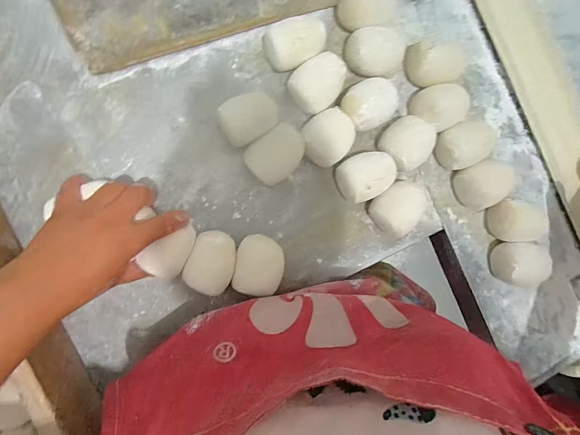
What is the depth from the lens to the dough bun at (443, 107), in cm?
40.4
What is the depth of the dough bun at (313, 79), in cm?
38.0
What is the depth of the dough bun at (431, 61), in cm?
40.1
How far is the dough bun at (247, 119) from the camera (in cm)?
37.3
